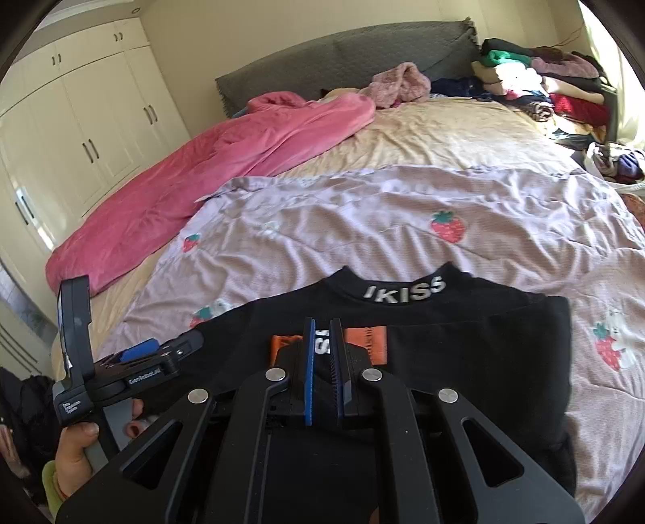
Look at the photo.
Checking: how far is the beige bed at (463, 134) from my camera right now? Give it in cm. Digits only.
63.8

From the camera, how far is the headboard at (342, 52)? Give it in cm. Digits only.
131.6

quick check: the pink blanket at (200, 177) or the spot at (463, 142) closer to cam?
spot at (463, 142)

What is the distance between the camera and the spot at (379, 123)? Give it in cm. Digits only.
93.6

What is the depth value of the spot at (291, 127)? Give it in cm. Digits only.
79.3

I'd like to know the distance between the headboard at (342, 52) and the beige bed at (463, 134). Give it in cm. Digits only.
135.0

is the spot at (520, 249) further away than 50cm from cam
no

